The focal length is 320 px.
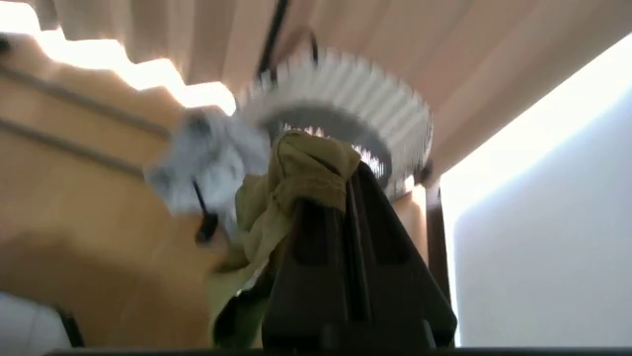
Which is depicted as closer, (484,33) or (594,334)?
(594,334)

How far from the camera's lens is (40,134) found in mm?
775

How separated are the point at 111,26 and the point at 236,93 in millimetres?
378

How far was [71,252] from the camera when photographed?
68.9cm

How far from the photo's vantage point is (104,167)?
797mm

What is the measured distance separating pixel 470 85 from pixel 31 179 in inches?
45.29

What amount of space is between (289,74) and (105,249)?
0.57 meters

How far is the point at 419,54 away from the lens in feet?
2.77

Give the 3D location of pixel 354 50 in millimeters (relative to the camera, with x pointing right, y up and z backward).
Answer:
(109, 340, -843)

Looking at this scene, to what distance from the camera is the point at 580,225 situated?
66.7 centimetres

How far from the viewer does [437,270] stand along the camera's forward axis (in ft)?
3.30

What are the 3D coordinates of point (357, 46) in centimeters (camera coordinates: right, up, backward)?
(11.8, 34.6, -83.3)

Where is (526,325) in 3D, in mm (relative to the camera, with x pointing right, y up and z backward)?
(483, -332, -708)

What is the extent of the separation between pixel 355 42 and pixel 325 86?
0.17 metres

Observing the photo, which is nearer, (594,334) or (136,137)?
(594,334)

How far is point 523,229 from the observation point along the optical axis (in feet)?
2.57

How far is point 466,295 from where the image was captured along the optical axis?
2.906 ft

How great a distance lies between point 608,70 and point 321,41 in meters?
0.67

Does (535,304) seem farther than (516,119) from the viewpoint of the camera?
No

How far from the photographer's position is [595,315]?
598 millimetres

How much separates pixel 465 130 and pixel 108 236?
1045mm
